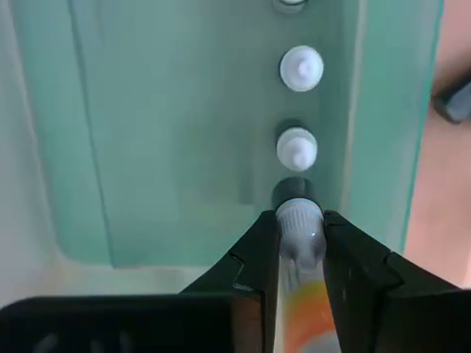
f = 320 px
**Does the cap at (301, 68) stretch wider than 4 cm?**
No

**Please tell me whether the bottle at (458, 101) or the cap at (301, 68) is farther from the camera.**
The more distant is the bottle.

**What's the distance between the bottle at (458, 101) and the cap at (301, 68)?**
Roughly 8.3 cm in a straight line.

